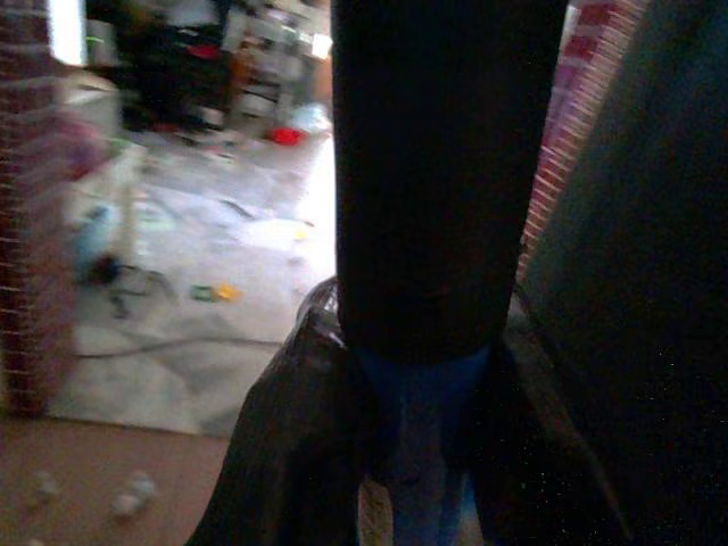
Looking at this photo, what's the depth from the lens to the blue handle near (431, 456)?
73 mm
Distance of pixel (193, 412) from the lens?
1048 mm
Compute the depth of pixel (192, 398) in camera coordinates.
1083 mm
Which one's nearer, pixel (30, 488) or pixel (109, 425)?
pixel (30, 488)
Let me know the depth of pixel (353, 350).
65 mm
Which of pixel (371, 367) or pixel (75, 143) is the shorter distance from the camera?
pixel (371, 367)
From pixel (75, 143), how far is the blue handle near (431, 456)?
1183 mm
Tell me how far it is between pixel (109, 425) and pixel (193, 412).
167 mm
